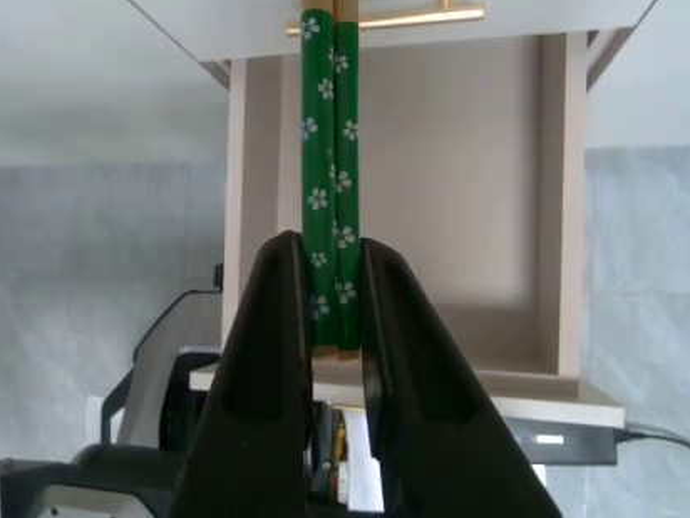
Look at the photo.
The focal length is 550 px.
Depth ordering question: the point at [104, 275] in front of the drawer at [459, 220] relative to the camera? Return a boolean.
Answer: false
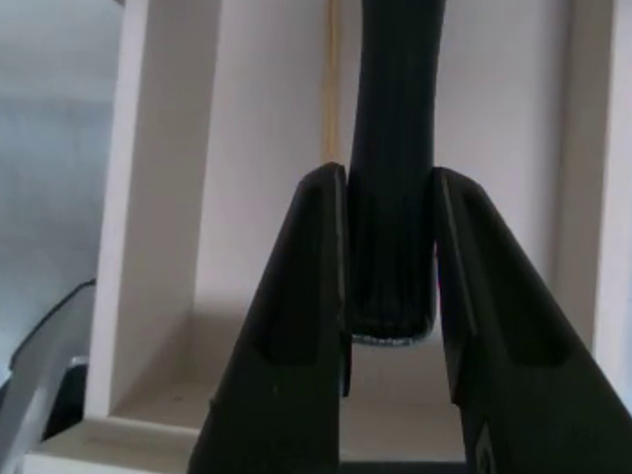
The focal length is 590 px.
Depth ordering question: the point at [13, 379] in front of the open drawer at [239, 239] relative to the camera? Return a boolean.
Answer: false
